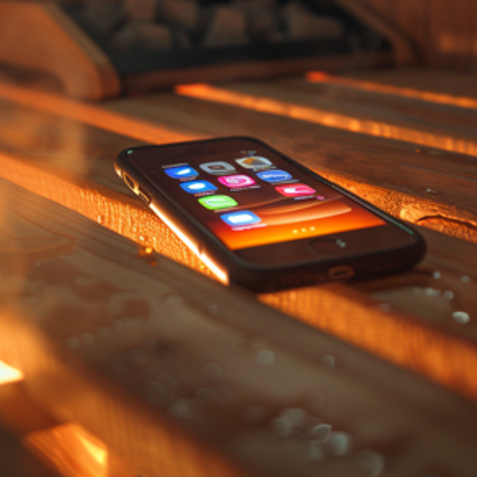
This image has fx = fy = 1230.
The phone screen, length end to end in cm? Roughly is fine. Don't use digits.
eleven centimetres
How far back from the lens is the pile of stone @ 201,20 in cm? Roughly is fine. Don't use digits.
one hundred twelve centimetres
